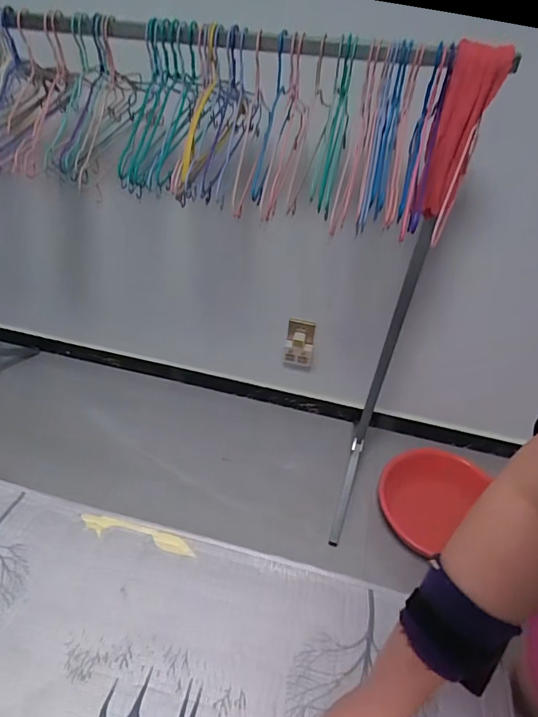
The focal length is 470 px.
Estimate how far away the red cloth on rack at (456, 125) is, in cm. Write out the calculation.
Edges: (481, 42), (437, 215)
Physical size: about 28.2 cm
Size in pixels = sqrt((481 - 437)^2 + (215 - 42)^2) = 179 px
Distance from the camera = focal length * physical size / size in pixels = 470 * 28.2 / 179 = 74.0 cm
